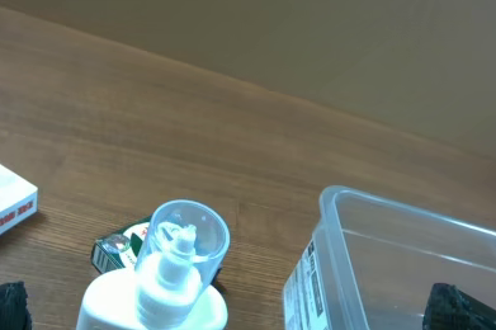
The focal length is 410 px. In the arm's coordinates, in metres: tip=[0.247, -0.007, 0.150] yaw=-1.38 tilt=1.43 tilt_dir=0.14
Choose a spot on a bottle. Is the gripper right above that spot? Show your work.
Bottle: pixel (154, 314)
Going straight down, the gripper lands: below the picture
Offset right in the picture ≈ -0.009 m
Offset up in the picture ≈ 0.033 m
Picture right, in the arm's axes = (cos(yaw), sin(yaw)) = (cos(-1.38), sin(-1.38)) = (0.190, -0.982)
Picture up, in the arm's axes = (-sin(yaw), cos(yaw)) = (0.982, 0.190)
Move = offset right × picture right + offset up × picture up = -0.009 × (0.190, -0.982) + 0.033 × (0.982, 0.190) = (0.031, 0.015) m
Target = tip + move = (0.247, -0.007) + (0.031, 0.015) = (0.278, 0.008) m
Length of the move = √(0.031² + 0.015²) = 0.034 m
Lined up (within 0.02 m)? 0.034 ≥ 0.02, so no
